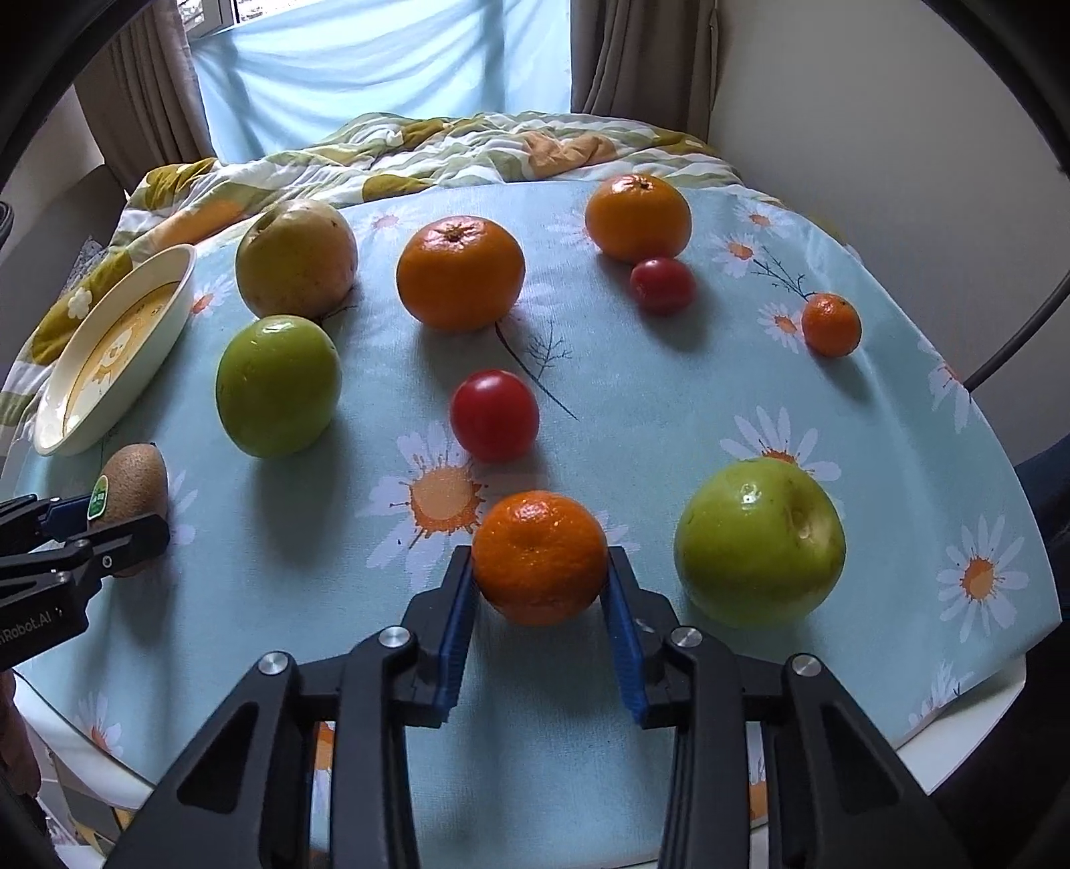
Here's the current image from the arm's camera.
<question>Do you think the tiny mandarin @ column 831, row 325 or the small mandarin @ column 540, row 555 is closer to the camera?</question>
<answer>the small mandarin</answer>
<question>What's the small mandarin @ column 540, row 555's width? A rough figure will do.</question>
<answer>3 cm</answer>
